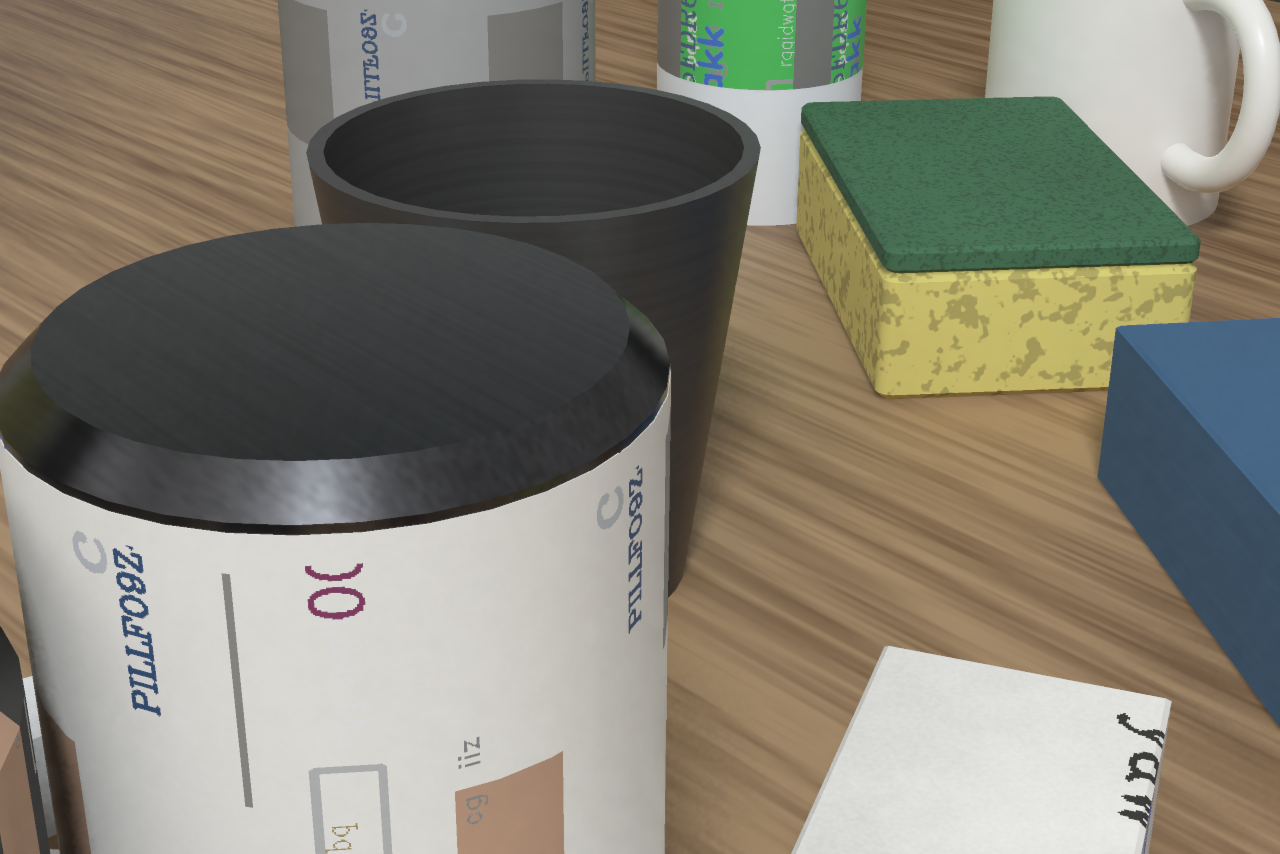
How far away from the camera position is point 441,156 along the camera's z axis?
1.276 feet

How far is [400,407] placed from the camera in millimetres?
178

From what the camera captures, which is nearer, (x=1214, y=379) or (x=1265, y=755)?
(x=1265, y=755)

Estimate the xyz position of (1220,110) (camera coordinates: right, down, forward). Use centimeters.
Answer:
(16.5, -9.0, 56.1)

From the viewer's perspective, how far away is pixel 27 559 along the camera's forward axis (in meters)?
0.185

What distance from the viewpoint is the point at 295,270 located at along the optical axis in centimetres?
20.8

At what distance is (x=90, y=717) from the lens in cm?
18.5

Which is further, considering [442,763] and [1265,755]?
[1265,755]

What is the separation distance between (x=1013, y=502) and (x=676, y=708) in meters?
0.106

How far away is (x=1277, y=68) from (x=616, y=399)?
1.244 feet

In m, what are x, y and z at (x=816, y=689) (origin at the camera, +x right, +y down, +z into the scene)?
(0.032, 0.047, 0.355)

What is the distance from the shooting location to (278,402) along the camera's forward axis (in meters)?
0.179

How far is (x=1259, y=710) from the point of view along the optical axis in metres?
0.350

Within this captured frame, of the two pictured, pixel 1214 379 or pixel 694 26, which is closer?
pixel 1214 379

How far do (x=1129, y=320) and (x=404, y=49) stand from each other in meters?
0.179

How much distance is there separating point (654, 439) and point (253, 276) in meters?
0.048

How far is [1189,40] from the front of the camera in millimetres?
541
